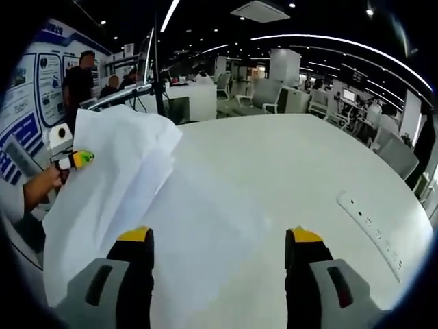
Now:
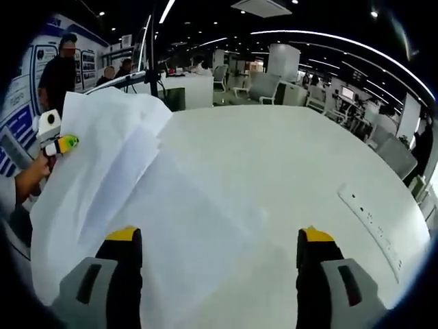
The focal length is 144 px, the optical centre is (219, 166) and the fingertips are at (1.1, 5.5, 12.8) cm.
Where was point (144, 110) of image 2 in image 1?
[157, 130]
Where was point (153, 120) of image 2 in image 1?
[165, 139]
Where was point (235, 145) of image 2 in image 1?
[241, 157]
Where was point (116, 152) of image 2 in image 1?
[134, 170]
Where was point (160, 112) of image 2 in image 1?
[171, 132]
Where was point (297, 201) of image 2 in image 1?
[297, 208]
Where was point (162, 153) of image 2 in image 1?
[175, 168]
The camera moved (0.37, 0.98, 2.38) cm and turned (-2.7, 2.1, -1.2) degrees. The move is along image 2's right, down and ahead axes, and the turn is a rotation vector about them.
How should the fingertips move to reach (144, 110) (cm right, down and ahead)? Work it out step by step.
Match in image 1: (157, 130)
Lens distortion: too large to triangulate
Estimated depth: about 16.7 cm
Right of the camera: about -10.3 cm
Down from the camera: about -7.6 cm
Offset = (right, down, depth) - fingertips = (-10.3, -7.6, 16.7) - (1.1, 5.5, 12.8) = (-11.4, -13.1, 3.9) cm
Is that point where the fingertips would close? no
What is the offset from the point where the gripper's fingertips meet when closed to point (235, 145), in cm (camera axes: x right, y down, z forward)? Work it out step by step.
Match in image 1: (241, 157)
Lens distortion: small
Without the rotation = (241, 157) rotated by (2.7, -2.1, 1.2) degrees = (236, 151)
Disparity in y = 151 - 145 = 6 px, too small to triangulate
Estimated depth: about 28.5 cm
Right of the camera = (x - centre x) * depth / focal length = (235 - 219) * 28.5 / 144 = 3.2 cm
Down from the camera = (y - centre y) * depth / focal length = (145 - 166) * 28.5 / 144 = -4.2 cm
Offset = (right, down, depth) - fingertips = (3.2, -4.2, 28.5) - (1.1, 5.5, 12.8) = (2.1, -9.7, 15.7) cm
Is that point where the fingertips would close? no
